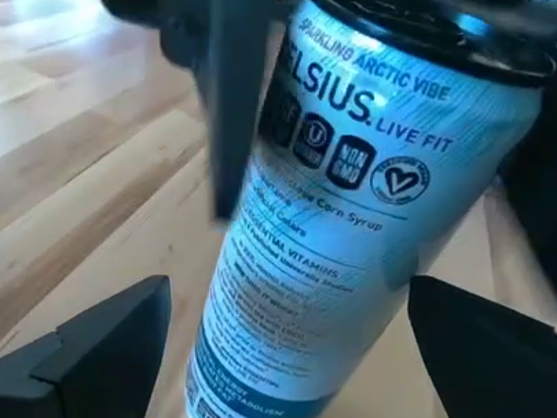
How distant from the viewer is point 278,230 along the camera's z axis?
0.333 ft

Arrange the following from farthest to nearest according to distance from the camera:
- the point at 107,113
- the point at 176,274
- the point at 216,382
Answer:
1. the point at 107,113
2. the point at 176,274
3. the point at 216,382

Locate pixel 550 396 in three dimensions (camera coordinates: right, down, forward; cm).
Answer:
(3.9, 2.7, 6.4)

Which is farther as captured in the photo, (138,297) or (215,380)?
(215,380)

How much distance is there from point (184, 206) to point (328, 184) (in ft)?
0.617

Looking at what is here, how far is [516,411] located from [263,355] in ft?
0.214

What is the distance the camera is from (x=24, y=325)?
0.586 ft

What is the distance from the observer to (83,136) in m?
0.292

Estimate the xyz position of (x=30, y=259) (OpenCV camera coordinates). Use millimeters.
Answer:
(-118, 24, 205)

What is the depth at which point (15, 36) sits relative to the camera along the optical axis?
373mm

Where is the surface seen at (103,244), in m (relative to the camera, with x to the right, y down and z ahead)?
(-0.090, 0.018, 0.225)

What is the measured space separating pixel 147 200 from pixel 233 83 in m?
0.194

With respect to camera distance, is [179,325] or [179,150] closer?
[179,325]

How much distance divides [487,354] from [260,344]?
59 millimetres

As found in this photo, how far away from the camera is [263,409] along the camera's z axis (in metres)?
0.132

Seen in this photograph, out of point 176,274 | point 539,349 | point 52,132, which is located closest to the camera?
point 539,349

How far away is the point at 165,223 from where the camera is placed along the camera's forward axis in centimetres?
25.1

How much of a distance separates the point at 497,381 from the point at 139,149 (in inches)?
10.56

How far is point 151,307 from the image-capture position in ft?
0.292

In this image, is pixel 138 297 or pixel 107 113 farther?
pixel 107 113

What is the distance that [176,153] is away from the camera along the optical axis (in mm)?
308

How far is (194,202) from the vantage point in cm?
27.2

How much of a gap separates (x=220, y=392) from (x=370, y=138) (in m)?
0.093
